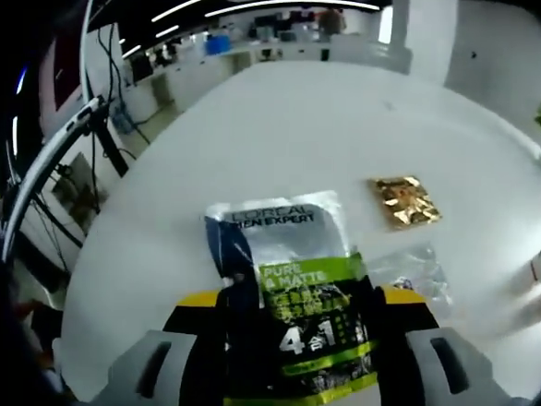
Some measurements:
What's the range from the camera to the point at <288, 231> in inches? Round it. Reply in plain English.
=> The range from the camera to the point at <288, 231> is 6 inches.
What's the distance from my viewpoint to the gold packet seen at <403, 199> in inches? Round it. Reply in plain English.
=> The distance between the lens and the gold packet seen at <403, 199> is 6 inches.
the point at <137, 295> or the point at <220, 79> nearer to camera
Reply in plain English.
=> In this photo, of the point at <137, 295> and the point at <220, 79>, the one closer to the camera is the point at <137, 295>.
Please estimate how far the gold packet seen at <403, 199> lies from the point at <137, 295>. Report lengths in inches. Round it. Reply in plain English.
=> The distance from the gold packet seen at <403, 199> to the point at <137, 295> is 10 inches.
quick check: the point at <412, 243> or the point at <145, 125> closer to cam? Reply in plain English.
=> Comparing the point at <412, 243> with the point at <145, 125>, the nearer to the camera is the point at <412, 243>.
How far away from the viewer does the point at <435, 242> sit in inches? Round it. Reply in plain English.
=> Seen from the camera, the point at <435, 242> lies at a depth of 5 inches.
